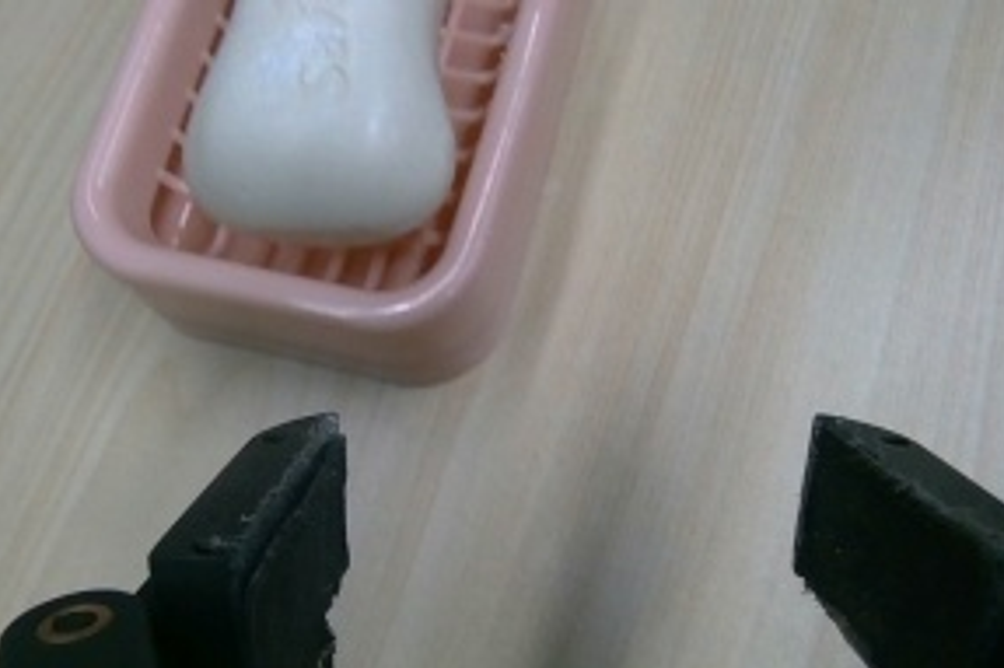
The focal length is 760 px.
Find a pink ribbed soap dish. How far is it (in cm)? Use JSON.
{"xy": [386, 309], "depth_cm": 13.8}
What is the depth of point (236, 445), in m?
0.167
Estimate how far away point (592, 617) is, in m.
0.155
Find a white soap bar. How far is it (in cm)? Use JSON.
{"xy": [320, 155], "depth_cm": 13.2}
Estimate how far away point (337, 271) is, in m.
0.158
